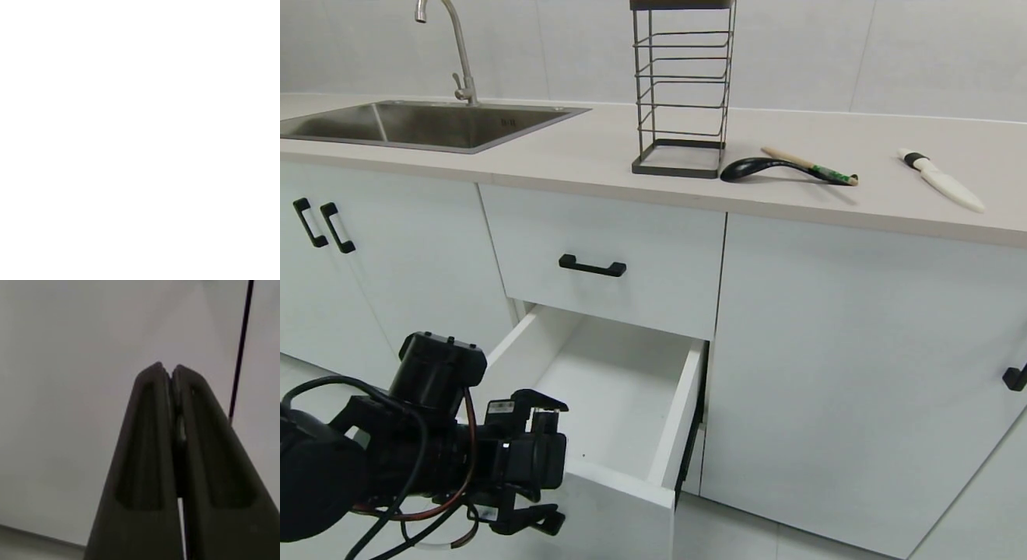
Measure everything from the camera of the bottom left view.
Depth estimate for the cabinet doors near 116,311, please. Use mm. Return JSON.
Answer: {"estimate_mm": 402}
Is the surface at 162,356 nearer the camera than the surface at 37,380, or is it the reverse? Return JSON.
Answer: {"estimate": "surface at 162,356"}
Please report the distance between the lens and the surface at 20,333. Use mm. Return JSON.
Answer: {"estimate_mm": 448}
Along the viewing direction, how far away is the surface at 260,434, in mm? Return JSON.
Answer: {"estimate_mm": 463}
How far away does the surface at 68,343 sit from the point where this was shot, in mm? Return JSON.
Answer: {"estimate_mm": 442}
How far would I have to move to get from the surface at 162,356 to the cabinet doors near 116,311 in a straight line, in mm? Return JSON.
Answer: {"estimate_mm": 64}
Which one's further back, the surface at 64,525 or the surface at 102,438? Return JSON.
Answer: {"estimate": "surface at 64,525"}
